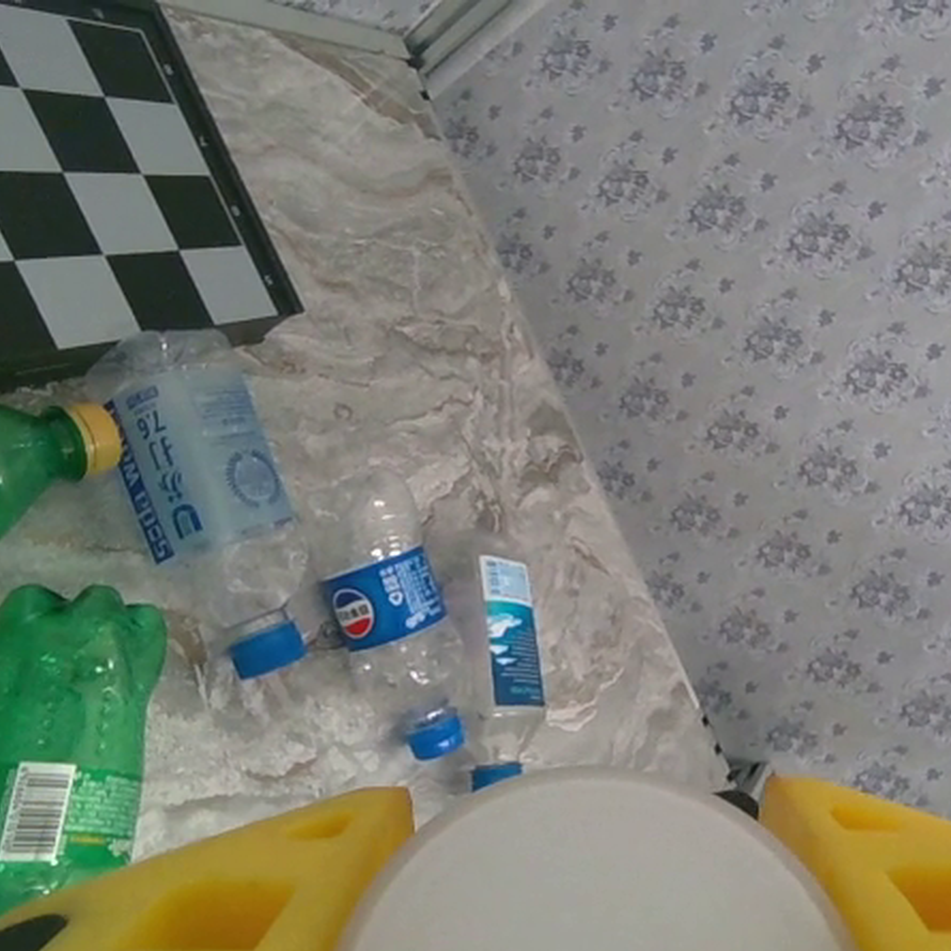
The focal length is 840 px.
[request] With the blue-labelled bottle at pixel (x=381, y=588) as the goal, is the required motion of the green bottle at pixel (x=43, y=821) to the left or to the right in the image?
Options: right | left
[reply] right
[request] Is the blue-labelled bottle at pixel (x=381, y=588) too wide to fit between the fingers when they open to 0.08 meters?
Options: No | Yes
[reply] No
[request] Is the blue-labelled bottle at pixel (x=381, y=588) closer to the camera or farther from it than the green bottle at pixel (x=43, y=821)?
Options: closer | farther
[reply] farther
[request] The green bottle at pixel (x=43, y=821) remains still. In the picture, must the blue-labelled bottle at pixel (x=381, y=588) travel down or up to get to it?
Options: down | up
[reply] down
